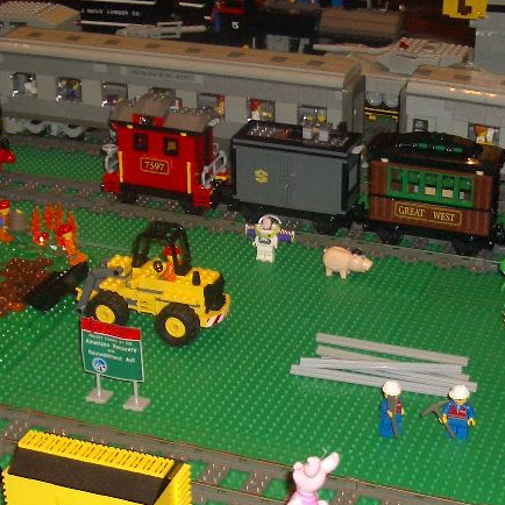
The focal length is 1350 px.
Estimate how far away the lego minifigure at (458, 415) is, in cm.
98.8
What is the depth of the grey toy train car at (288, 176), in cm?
127.7
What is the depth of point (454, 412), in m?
0.98
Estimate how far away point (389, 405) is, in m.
0.99
